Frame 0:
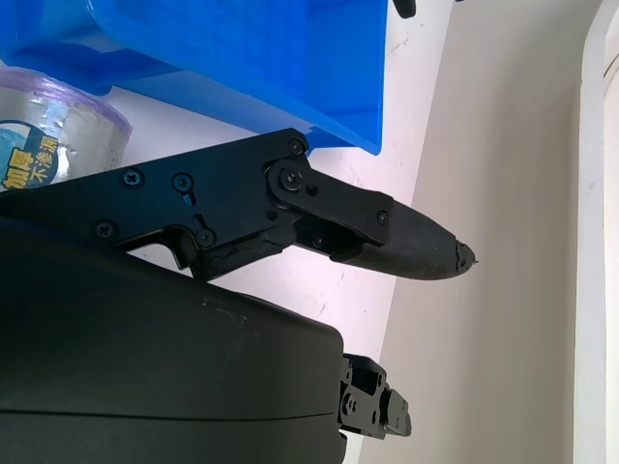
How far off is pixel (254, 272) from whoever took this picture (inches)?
The camera is 11.8 inches from pixel (254, 272).
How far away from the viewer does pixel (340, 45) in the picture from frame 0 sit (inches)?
Its depth is about 13.7 inches.
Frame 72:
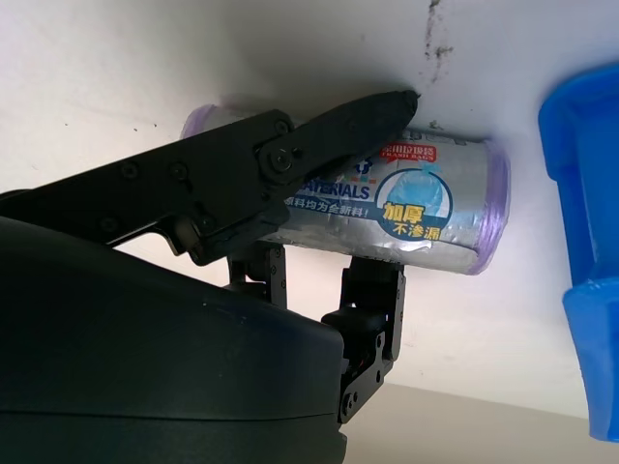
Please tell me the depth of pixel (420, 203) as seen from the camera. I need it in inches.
Looks like 5.3 inches.
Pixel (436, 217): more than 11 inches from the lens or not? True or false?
False
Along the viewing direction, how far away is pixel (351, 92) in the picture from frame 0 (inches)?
Its depth is about 13.4 inches.
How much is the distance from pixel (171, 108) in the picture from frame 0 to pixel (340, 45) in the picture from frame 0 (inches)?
Roughly 7.1 inches.
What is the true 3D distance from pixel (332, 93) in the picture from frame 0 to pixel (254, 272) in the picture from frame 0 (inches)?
The distance is about 7.0 inches.
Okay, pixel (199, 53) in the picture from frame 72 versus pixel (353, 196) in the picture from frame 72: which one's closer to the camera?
pixel (353, 196) in the picture from frame 72
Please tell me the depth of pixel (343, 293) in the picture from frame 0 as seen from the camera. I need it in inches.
Maybe 16.9 inches.
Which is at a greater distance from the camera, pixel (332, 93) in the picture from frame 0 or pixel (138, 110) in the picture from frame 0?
Pixel (332, 93) in the picture from frame 0 is further away.
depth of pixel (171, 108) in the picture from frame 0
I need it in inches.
Close to 9.5 inches.
